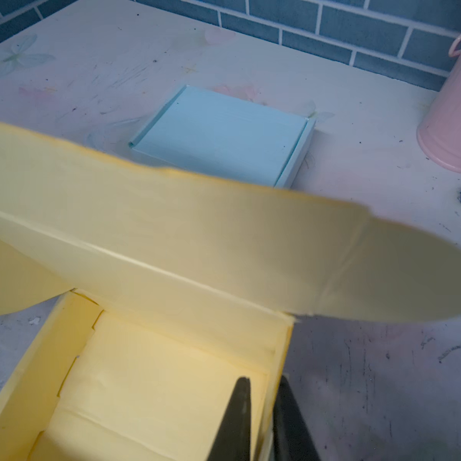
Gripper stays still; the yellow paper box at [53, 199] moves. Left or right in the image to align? right
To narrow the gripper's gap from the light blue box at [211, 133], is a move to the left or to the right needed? left
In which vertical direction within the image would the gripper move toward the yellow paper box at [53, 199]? up
